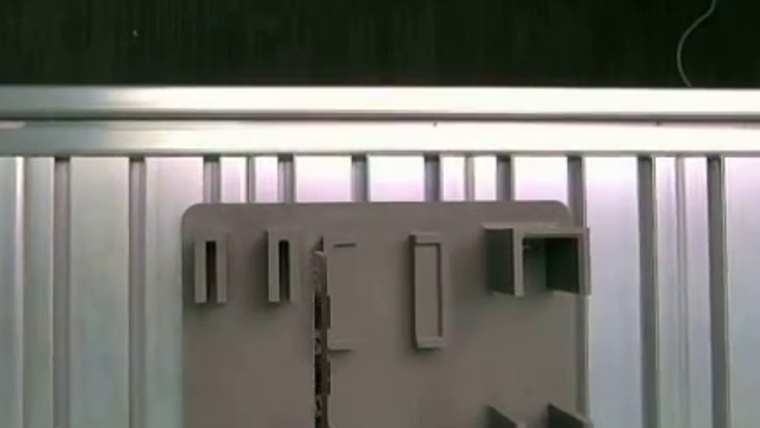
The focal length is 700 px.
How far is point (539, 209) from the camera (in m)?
0.376
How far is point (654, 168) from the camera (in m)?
0.385
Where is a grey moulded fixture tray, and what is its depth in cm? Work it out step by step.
Location: (455, 358)
Endpoints: (184, 388), (580, 385)
Size in pixels = √((580 − 184)² + (388 − 385)²) = 396 px
True size ≈ 21.0 cm
Depth = focal length × true size ÷ size in pixels = 700 × 21.0 ÷ 396 = 37.1 cm
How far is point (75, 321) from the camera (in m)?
0.369
